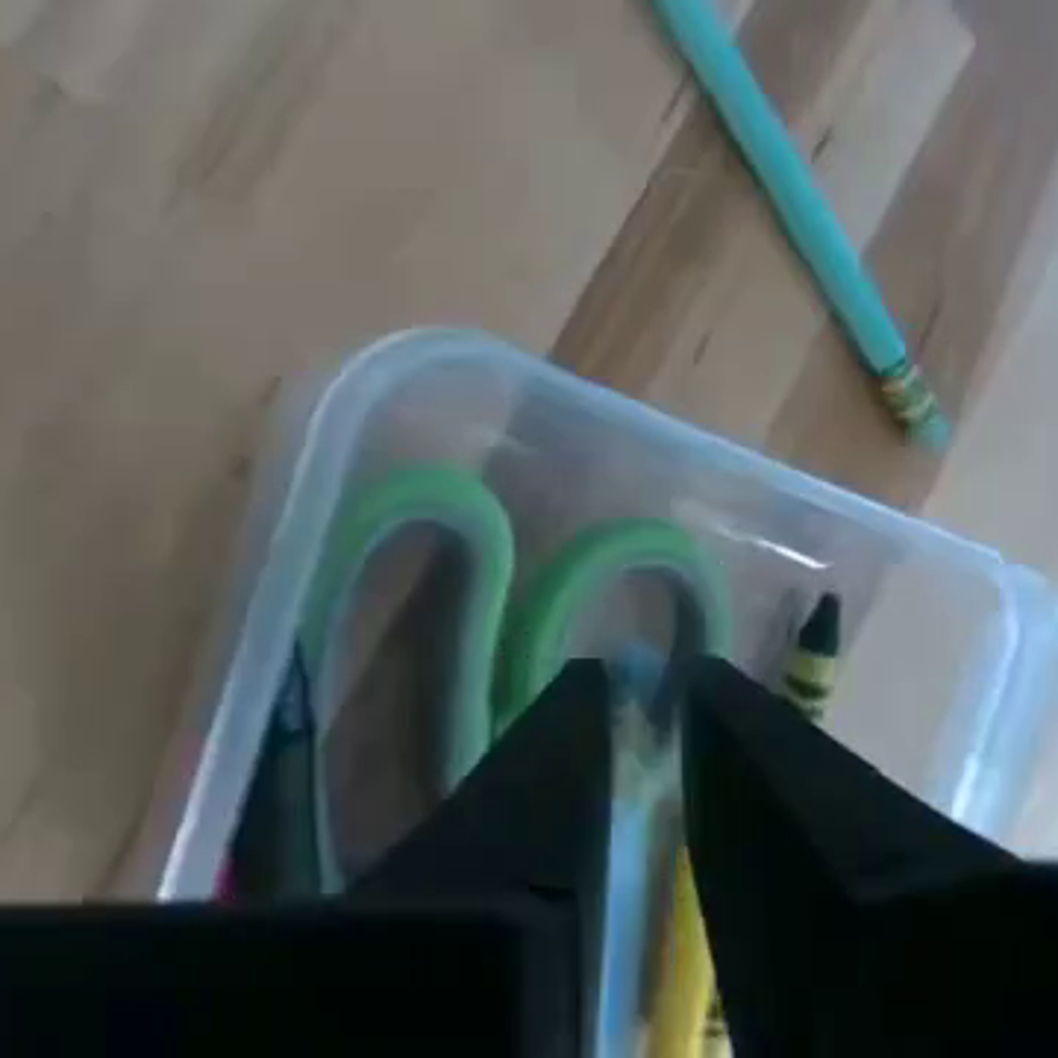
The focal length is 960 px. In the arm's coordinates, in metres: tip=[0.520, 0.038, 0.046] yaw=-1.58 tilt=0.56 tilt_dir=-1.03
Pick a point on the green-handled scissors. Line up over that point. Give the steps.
Green-handled scissors: pixel (512, 633)
Spot straight below the gripper: (510, 640)
Error right in the image ≈ 0.001 m
Error up in the image ≈ 0.000 m
Image right, in the arm's axes = (cos(yaw), sin(yaw)) = (cos(-1.58), sin(-1.58)) = (-0.009, -1.000)
Image up, in the arm's axes = (-sin(yaw), cos(yaw)) = (1.000, -0.009)
Move = error right * image right + error up * image up = 0.001 * (-0.009, -1.000) + 0.000 * (1.000, -0.009) = (0.000, -0.001) m
New position = tip + move = (0.520, 0.038) + (0.000, -0.001) = (0.520, 0.037) m
Length of the move = sqrt(0.000^2 + (-0.001)^2) = 0.001 m
Already lined up (within 0.02 m)? 0.001 < 0.02, so yes
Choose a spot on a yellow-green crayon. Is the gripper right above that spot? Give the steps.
Yellow-green crayon: pixel (818, 636)
Spot straight below the gripper: (510, 640)
Error right in the image ≈ 0.061 m
Error up in the image ≈ -0.005 m
Image right, in the arm's axes = (cos(yaw), sin(yaw)) = (cos(-1.58), sin(-1.58)) = (-0.009, -1.000)
Image up, in the arm's axes = (-sin(yaw), cos(yaw)) = (1.000, -0.009)
Move = error right * image right + error up * image up = 0.061 * (-0.009, -1.000) + (-0.005) * (1.000, -0.009) = (-0.006, -0.061) m
New position = tip + move = (0.520, 0.038) + (-0.006, -0.061) = (0.514, -0.023) m
Length of the move = sqrt((-0.006)^2 + (-0.061)^2) = 0.061 m
Lined up (within 0.02 m)? 0.061 >= 0.02, so no
